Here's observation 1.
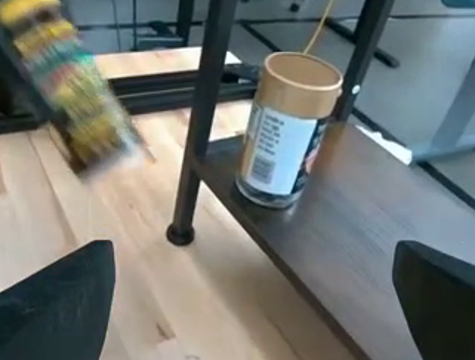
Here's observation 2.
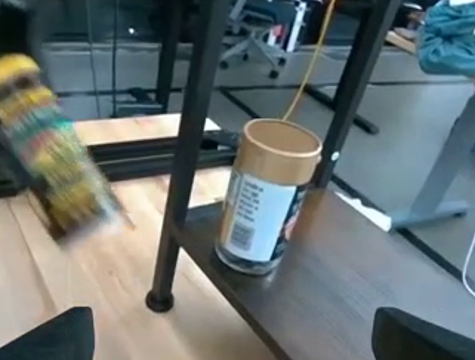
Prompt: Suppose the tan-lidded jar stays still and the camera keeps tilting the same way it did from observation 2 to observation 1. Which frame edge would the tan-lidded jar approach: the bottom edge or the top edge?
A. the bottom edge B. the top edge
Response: B

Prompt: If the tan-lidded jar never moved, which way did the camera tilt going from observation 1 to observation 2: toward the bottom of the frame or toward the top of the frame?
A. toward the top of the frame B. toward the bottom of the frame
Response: A

